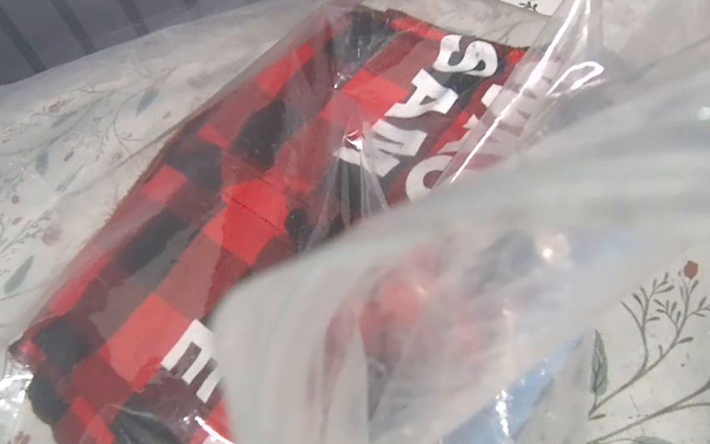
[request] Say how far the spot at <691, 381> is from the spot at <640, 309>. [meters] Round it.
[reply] 0.04 m
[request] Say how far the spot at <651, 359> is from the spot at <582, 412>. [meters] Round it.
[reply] 0.04 m
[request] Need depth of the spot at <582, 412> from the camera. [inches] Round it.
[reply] 10 in
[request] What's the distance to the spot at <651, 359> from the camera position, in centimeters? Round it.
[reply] 27 cm
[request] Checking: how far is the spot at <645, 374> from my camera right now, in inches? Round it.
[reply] 11 in
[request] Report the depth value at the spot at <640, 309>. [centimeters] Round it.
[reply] 29 cm
